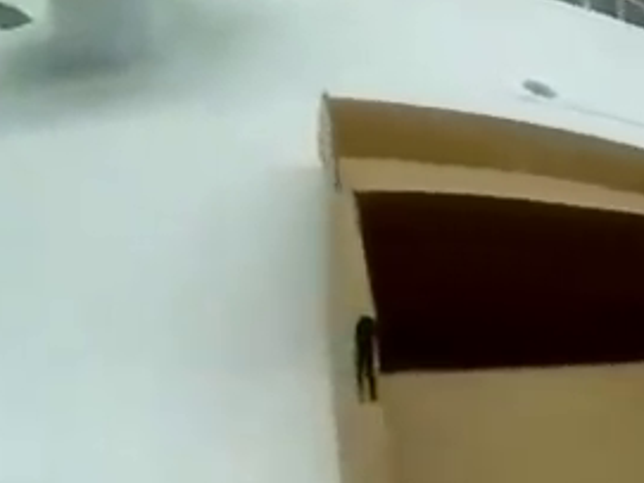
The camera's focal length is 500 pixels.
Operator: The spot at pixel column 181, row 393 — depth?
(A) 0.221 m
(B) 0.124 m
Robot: (A)
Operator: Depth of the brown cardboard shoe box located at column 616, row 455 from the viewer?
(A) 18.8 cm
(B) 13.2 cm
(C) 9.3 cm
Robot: (A)
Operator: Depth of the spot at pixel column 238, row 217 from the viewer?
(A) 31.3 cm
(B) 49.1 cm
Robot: (A)
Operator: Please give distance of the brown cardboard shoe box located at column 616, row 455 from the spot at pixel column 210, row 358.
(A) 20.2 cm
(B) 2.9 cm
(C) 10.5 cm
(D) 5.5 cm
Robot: (A)
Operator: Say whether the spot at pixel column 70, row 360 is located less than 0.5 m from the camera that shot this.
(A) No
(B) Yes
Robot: (B)
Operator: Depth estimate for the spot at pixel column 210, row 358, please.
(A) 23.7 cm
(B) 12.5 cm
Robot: (A)
